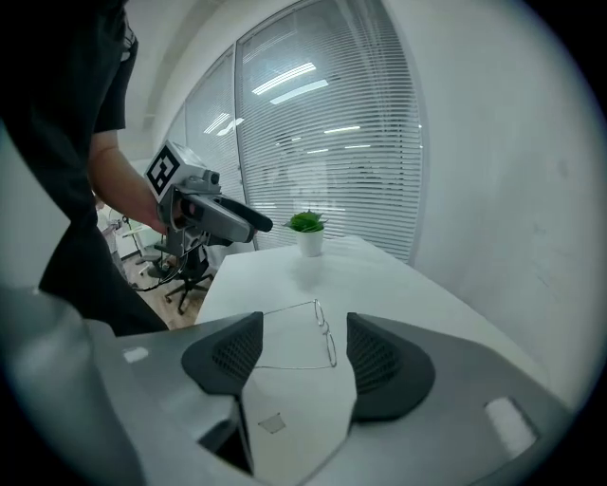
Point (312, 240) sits 47.9 cm from the camera.
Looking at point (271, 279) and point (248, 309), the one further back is point (271, 279).
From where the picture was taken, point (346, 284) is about 35.6 cm away.
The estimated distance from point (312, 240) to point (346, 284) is 18.7 cm.
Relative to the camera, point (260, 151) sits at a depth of 83.4 cm.
